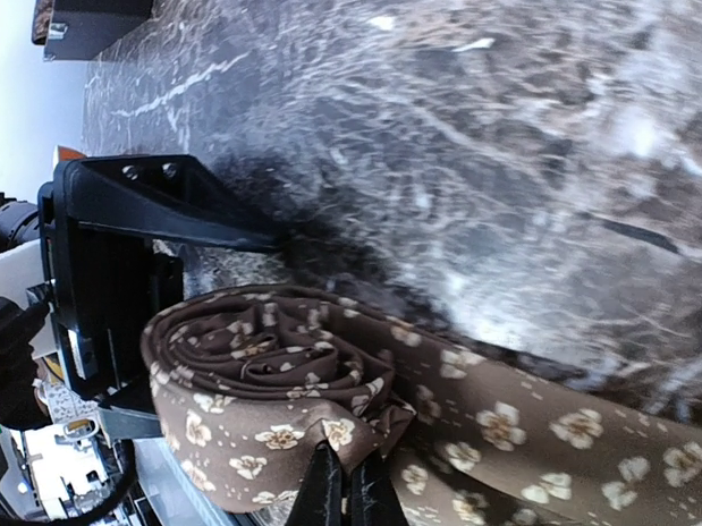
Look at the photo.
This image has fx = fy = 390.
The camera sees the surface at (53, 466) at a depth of 2.290 m.
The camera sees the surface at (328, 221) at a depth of 0.117 m.
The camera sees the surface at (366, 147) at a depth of 0.102 m.
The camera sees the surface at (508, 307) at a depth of 0.080 m.
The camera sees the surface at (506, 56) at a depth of 0.070 m.
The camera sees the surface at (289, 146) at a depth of 0.125 m.
